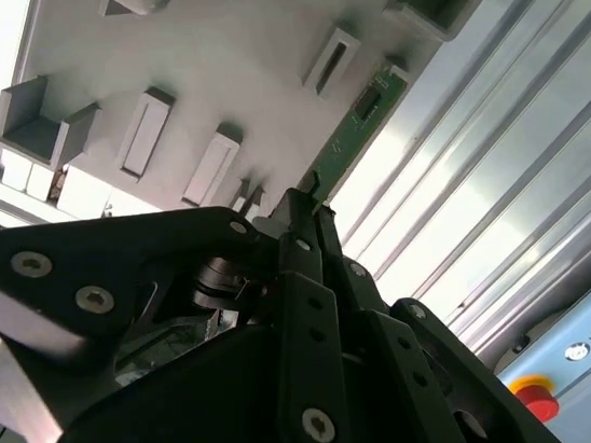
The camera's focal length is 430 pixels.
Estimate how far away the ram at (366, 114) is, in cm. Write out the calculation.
Physical span ≈ 4.6 cm
Endpoints: (319, 179), (396, 75)
Apparent span = √((396 - 319)² + (179 - 75)²) = 129 px
Depth = focal length × physical span / apparent span = 430 × 4.6 / 129 = 15.3 cm
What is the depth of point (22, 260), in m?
0.072
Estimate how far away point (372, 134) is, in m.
0.157
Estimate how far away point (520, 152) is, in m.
0.278
